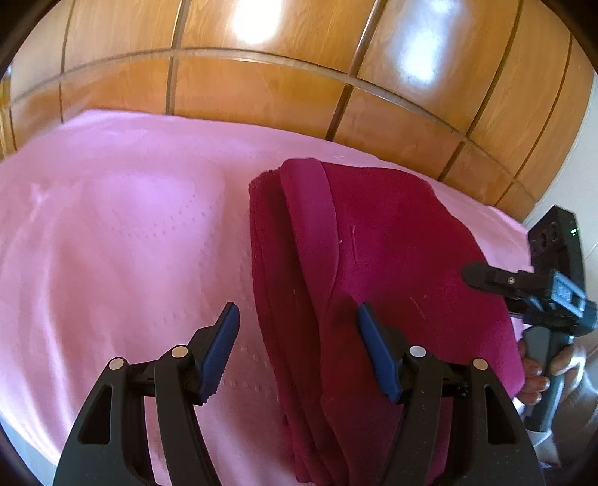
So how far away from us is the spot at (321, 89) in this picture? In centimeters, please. 39.3 centimeters
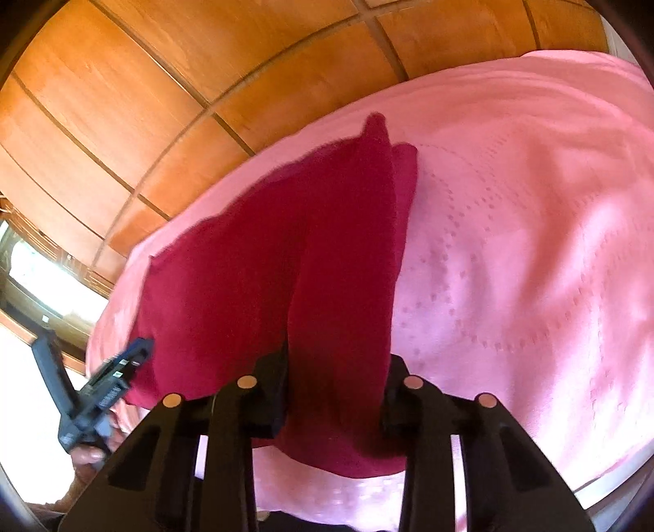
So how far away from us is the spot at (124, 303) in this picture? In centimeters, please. 47.3 centimeters
